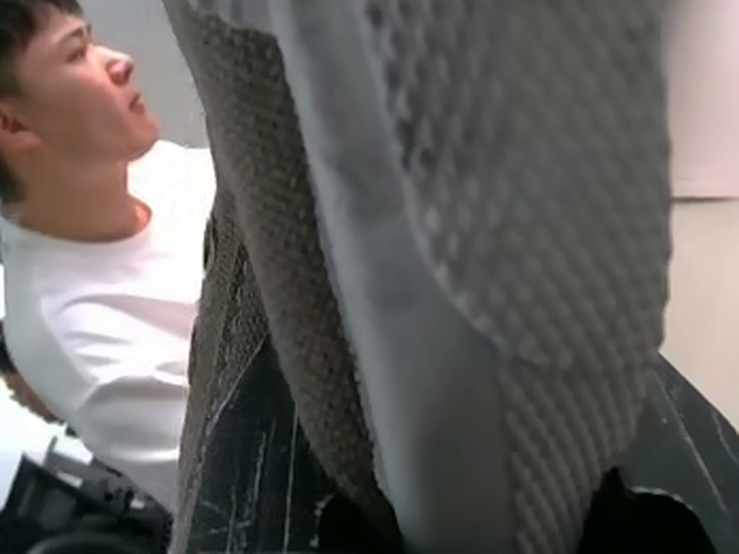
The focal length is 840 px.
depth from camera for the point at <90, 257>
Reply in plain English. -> The estimated depth of the point at <90, 257> from the camera is 34.9 inches.
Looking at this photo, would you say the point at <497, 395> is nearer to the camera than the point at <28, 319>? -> yes
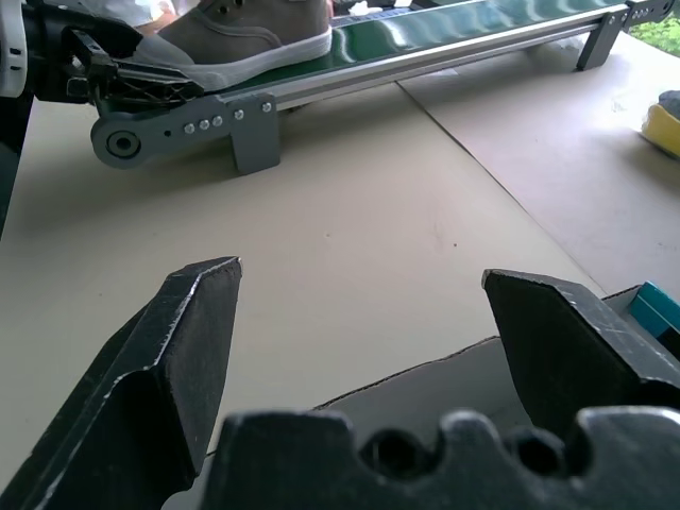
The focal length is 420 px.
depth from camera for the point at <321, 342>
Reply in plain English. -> The estimated depth of the point at <321, 342> from the camera is 9.0 inches.
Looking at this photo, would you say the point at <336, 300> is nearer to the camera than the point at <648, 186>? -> yes
